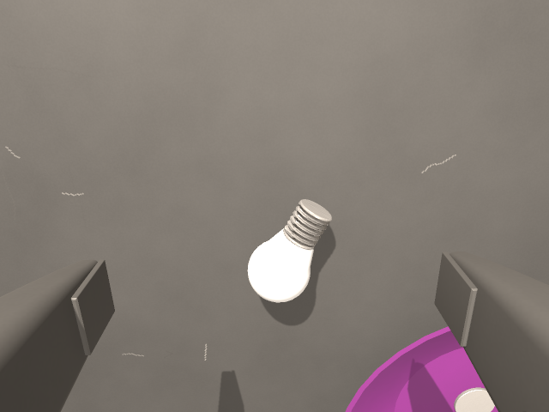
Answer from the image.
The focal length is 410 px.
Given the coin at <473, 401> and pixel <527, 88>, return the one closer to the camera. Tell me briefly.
For the coin at <473, 401> versus pixel <527, 88>, closer to the camera is pixel <527, 88>.
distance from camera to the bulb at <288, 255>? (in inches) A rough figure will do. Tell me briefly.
From the lens, the bulb at <288, 255> is about 7 in away.
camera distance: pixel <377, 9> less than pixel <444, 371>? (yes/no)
yes
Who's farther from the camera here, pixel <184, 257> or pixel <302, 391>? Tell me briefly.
Comparing how far pixel <184, 257> and pixel <302, 391> are from the camera, the farther is pixel <302, 391>.
